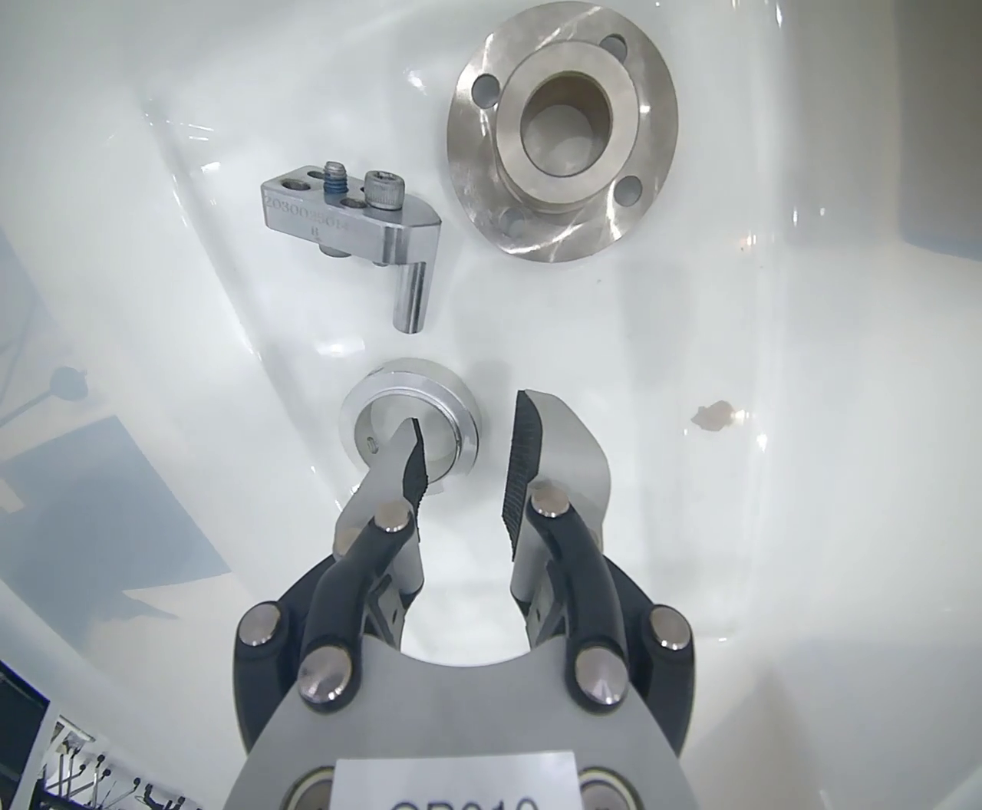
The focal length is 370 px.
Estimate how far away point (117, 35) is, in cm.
9.7
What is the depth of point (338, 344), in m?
0.137
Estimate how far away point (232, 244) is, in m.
0.124
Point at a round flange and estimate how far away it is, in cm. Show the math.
Location: (564, 110)
Endpoints: (447, 131), (677, 131)
Apparent span = 677 − 447 = 230 px
Real span ≈ 6.4 cm
Depth = focal length × real span / apparent span = 370 × 6.4 / 230 = 10.3 cm
